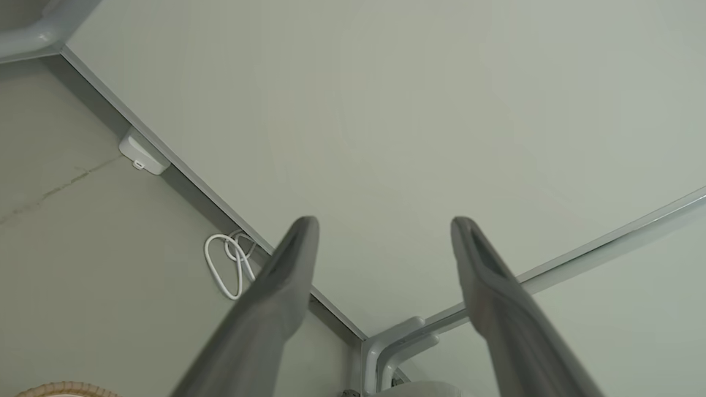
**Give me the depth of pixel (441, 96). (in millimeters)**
Looks like 649 mm.

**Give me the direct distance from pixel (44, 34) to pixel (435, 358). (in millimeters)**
I get 1118 mm.

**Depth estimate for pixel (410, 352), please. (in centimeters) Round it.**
About 98 cm from the camera.

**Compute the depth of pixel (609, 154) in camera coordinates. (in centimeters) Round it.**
I'd say 66 cm.

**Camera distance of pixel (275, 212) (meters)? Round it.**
That's 0.81 m.

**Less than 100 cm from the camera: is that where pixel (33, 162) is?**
Yes.

